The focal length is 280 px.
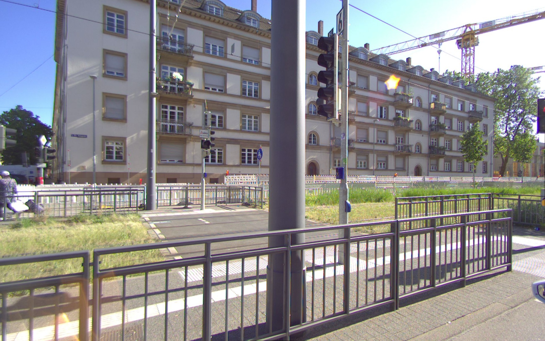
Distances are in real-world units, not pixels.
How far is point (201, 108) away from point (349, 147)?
17.6 metres

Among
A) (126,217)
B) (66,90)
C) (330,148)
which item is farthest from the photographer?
(330,148)

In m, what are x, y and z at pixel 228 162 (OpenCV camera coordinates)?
(-4.29, -0.94, 26.00)

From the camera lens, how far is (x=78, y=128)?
20301mm

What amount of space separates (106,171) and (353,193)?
18.0m

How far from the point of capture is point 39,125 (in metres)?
45.3

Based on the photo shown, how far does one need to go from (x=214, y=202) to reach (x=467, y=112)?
49.2 metres

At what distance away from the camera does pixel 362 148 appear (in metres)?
34.7

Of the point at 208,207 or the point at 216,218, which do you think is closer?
the point at 216,218

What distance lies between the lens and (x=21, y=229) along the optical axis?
7173 millimetres

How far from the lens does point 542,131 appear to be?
6.14 meters

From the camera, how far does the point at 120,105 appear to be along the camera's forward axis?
21.8 m

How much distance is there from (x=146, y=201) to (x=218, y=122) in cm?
1529

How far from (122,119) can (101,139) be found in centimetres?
214

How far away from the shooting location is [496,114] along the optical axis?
55314 millimetres

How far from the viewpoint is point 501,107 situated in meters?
51.5

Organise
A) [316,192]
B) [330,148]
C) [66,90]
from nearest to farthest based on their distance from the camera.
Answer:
[316,192]
[66,90]
[330,148]

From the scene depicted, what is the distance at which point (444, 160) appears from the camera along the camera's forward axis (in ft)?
145

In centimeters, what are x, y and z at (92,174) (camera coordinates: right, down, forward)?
(-1339, 16, 2059)

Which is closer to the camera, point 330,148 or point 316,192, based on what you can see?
point 316,192

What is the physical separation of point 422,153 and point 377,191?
2834cm

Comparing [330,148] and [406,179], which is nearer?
[406,179]

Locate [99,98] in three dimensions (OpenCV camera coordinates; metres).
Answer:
(-13.09, -5.30, 20.94)
